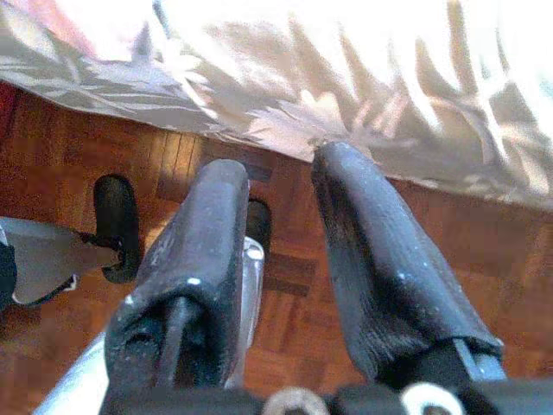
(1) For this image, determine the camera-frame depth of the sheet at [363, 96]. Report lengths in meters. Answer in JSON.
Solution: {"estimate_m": 0.24}
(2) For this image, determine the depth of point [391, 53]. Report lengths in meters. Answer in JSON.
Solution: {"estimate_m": 0.22}
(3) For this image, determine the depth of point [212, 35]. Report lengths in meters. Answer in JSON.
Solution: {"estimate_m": 0.22}
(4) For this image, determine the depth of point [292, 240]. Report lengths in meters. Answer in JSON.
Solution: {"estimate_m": 0.69}
